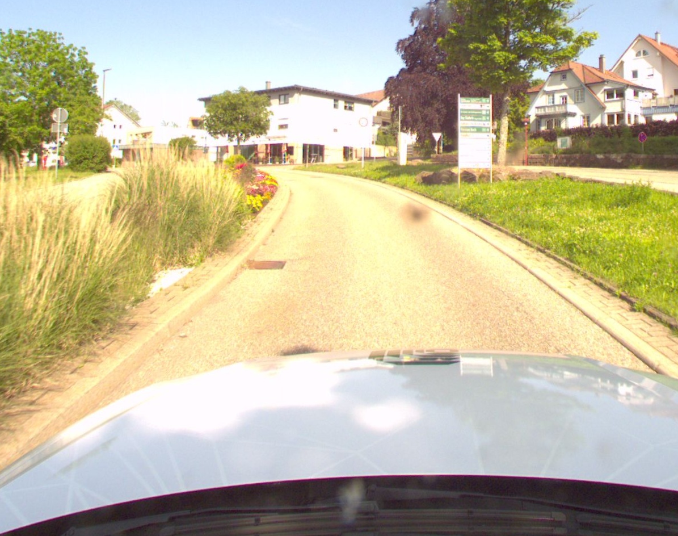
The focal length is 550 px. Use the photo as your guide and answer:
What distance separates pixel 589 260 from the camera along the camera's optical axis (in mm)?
6268

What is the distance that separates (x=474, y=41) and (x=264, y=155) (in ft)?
170

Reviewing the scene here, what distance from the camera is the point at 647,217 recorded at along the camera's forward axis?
24.9 ft

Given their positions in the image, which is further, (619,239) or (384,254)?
(384,254)

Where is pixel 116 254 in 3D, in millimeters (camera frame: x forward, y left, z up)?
(4402, 1625, 129)

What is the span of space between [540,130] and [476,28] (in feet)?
138

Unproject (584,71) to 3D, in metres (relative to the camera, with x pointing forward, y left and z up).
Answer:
(55.63, -27.34, 20.96)

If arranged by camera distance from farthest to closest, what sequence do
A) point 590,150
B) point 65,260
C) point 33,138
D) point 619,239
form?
point 33,138 > point 590,150 > point 619,239 > point 65,260

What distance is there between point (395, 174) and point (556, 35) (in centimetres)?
935

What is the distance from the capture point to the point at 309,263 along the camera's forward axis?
742cm

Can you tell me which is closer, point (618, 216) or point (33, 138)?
point (618, 216)

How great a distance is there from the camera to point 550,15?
1553cm

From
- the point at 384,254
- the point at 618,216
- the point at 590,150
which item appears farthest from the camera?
the point at 590,150

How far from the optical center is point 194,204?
7198 millimetres

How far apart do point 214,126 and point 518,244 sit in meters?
53.8

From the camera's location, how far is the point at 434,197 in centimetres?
1513

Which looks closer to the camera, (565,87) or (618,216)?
(618,216)

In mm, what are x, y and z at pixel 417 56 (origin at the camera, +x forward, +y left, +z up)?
(52431, -7906, 20828)

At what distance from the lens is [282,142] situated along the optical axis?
210 feet

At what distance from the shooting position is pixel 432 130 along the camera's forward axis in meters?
49.1

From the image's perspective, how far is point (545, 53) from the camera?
17119 mm

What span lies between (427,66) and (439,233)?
4492cm

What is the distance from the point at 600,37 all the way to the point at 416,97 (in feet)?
112
